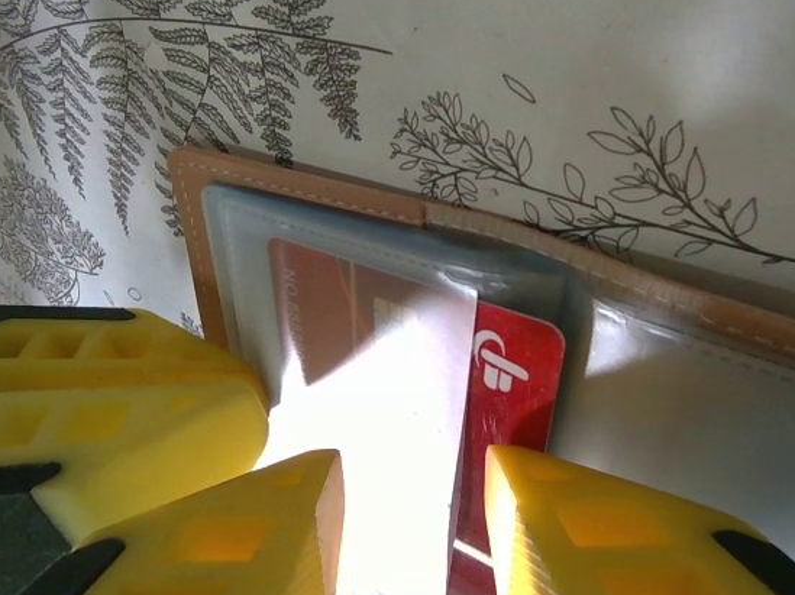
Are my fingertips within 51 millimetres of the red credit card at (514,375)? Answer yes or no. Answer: yes
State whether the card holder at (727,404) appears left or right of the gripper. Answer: Confirmed: right.
